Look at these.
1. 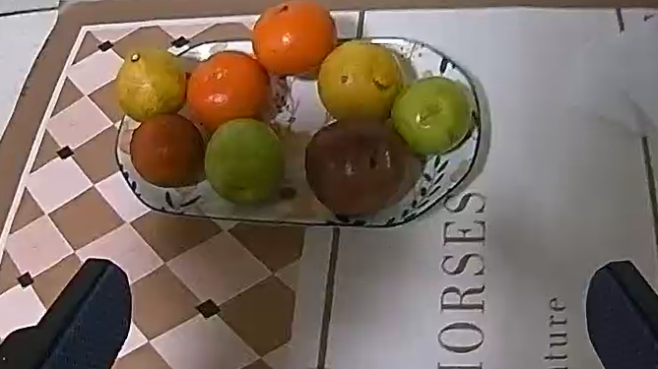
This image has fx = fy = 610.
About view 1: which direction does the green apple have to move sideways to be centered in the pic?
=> Left.
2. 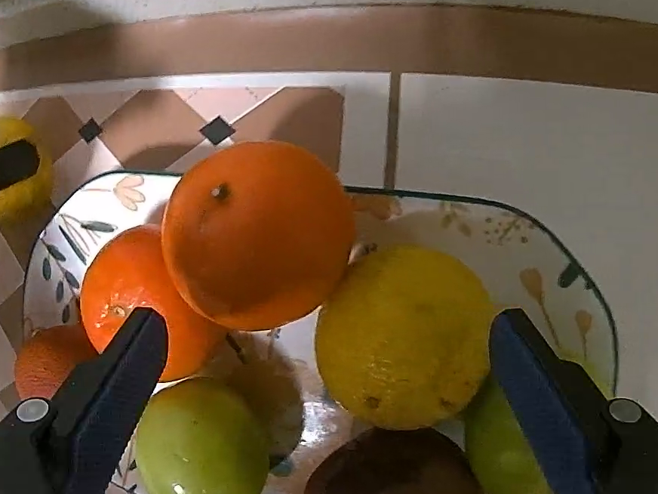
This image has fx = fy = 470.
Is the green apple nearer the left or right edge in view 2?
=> Left.
